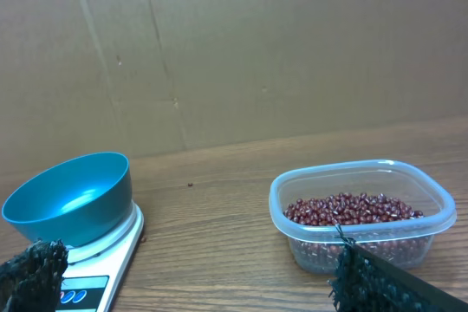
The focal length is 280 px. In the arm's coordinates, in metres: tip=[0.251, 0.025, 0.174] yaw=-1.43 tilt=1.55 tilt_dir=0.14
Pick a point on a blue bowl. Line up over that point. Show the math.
Blue bowl: at (76, 209)
Where the gripper would land: below the picture
Gap right in the picture ≈ -0.163 m
Gap up in the picture ≈ 0.185 m
Picture right, in the arm's axes = (cos(yaw), sin(yaw)) = (cos(-1.43), sin(-1.43)) = (0.140, -0.990)
Picture up, in the arm's axes = (-sin(yaw), cos(yaw)) = (0.990, 0.140)
Move = gap right × picture right + gap up × picture up = -0.163 × (0.140, -0.990) + 0.185 × (0.990, 0.140) = (0.160, 0.187) m
New position = tip + move = (0.251, 0.025) + (0.160, 0.187) = (0.411, 0.212) m
Distance to move = √(0.160² + 0.187²) = 0.246 m
Lined up before moving (within 0.02 m)? 0.246 ≥ 0.02, so no
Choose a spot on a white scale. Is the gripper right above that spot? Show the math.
White scale: at (99, 260)
Where the gripper would land: below the picture
Gap right in the picture ≈ -0.168 m
Gap up in the picture ≈ 0.185 m
Picture right, in the arm's axes = (cos(yaw), sin(yaw)) = (cos(-1.43), sin(-1.43)) = (0.140, -0.990)
Picture up, in the arm's axes = (-sin(yaw), cos(yaw)) = (0.990, 0.140)
Move = gap right × picture right + gap up × picture up = -0.168 × (0.140, -0.990) + 0.185 × (0.990, 0.140) = (0.160, 0.192) m
New position = tip + move = (0.251, 0.025) + (0.160, 0.192) = (0.411, 0.217) m
Distance to move = √(0.160² + 0.192²) = 0.250 m
Lined up (within 0.02 m)? 0.250 ≥ 0.02, so no
